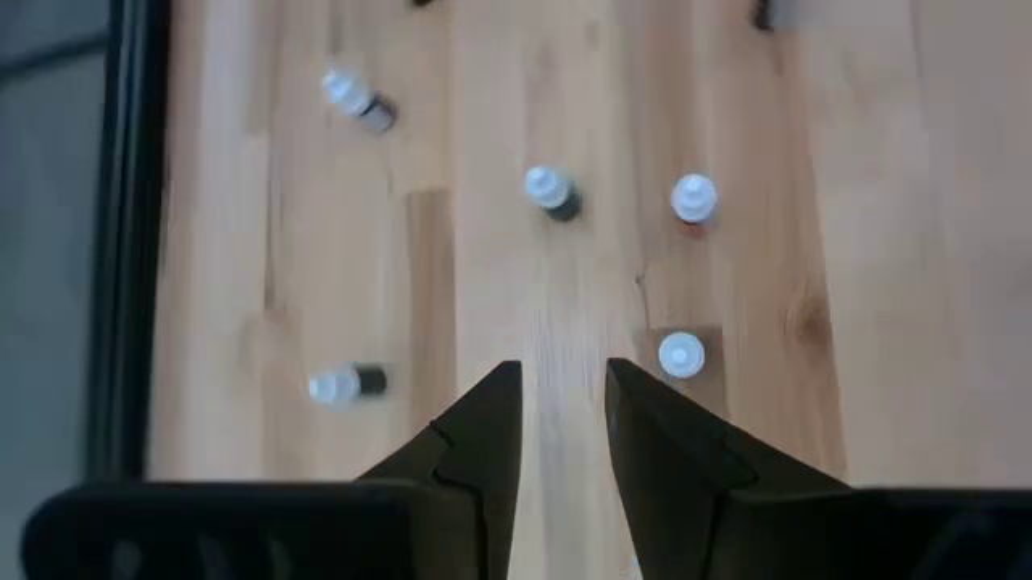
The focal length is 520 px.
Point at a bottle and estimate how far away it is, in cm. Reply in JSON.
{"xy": [682, 355], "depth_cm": 20.0}
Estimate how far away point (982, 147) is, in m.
0.209
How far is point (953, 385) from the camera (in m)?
0.202
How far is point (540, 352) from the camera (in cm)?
25.7
